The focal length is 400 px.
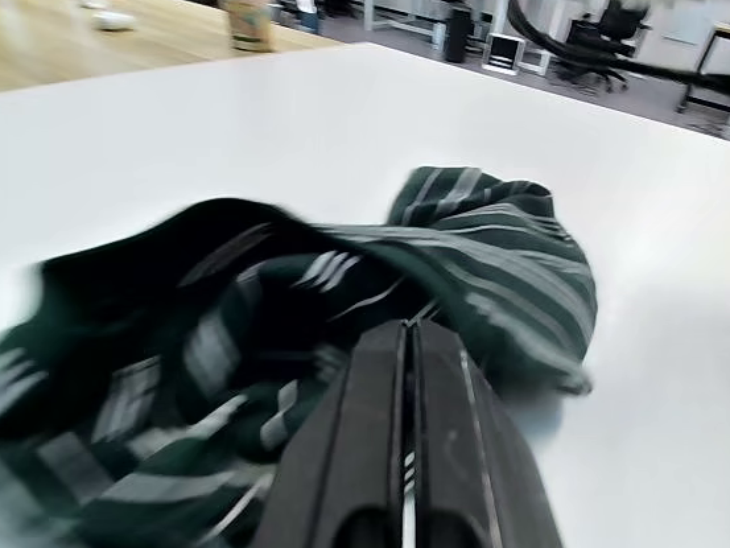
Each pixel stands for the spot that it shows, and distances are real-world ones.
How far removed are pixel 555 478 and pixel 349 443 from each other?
0.441 ft

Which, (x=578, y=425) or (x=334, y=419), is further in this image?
(x=578, y=425)

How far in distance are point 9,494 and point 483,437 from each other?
0.142 meters

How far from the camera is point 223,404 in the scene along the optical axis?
14.2 centimetres

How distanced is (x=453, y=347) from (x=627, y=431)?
147 millimetres

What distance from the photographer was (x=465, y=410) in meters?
0.064

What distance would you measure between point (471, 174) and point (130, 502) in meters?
0.249

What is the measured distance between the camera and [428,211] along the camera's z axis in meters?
0.254

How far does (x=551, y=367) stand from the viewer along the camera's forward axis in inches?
5.94

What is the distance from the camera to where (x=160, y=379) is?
148mm

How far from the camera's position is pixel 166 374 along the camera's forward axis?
0.487ft

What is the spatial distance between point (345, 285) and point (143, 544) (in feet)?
0.316

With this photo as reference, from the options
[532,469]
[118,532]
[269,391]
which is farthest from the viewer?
[269,391]

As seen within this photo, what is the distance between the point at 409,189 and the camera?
0.277 meters

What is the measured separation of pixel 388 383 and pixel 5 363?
0.486 ft

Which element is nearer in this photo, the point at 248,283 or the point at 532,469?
the point at 532,469

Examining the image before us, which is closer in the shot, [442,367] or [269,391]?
[442,367]

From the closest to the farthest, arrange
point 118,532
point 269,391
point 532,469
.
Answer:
point 532,469
point 118,532
point 269,391

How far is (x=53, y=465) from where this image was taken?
0.126 metres

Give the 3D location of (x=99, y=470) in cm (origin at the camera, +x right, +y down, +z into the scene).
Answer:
(-8.1, 6.0, 12.6)

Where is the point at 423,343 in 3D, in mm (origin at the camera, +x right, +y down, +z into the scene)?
(12, 14, 79)

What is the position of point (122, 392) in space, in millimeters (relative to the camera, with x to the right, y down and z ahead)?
(-84, 42, 145)

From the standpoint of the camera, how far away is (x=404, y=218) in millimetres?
258
